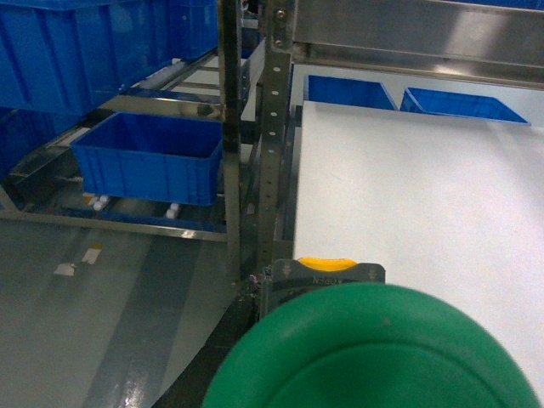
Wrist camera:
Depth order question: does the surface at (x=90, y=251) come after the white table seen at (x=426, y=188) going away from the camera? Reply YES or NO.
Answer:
YES
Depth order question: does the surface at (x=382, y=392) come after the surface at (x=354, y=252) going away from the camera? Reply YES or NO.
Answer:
NO
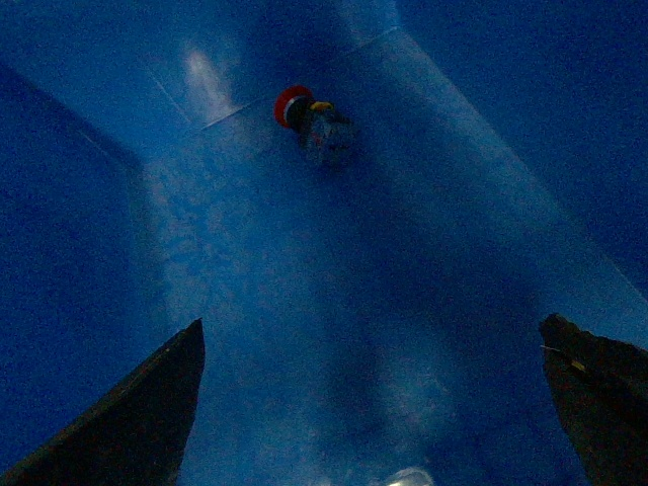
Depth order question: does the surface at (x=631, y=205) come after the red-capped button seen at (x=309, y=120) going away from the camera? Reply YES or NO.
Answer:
NO
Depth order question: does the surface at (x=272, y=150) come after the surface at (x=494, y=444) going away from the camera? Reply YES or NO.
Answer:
YES
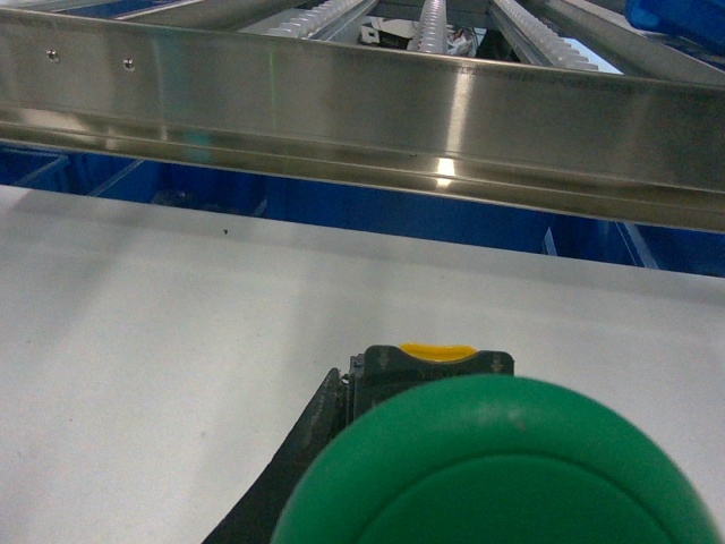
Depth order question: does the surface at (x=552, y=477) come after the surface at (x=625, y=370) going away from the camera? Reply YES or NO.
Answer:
NO
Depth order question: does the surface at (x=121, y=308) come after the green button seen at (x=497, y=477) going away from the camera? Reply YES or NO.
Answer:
YES
